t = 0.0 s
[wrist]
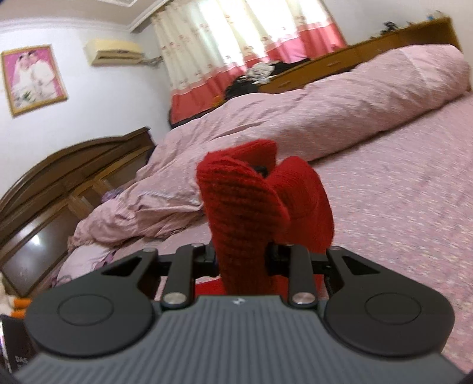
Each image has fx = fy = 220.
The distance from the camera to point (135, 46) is 2.1 m.
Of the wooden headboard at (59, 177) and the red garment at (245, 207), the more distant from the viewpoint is the wooden headboard.
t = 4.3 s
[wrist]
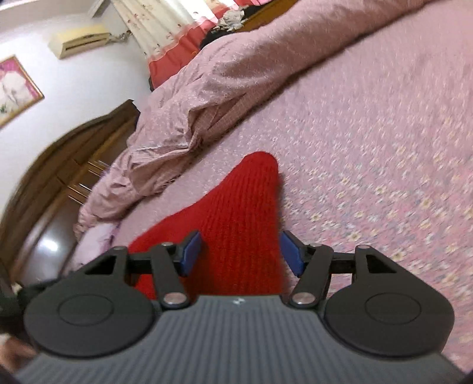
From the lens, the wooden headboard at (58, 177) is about 1.1 m away.
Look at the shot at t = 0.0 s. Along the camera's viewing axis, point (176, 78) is 2.5 m out.
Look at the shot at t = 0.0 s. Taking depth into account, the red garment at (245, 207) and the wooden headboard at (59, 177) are 1.6 m apart.
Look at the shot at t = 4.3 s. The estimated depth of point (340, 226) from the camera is 0.2 m.
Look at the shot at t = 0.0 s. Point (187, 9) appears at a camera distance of 2.1 m.
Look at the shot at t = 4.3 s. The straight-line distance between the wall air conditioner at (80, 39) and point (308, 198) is 2.6 m.
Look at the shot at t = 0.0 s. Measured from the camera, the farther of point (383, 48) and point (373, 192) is point (383, 48).
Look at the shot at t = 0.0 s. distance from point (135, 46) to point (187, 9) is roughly 0.9 m
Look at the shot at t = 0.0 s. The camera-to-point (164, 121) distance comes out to 2.5 m.
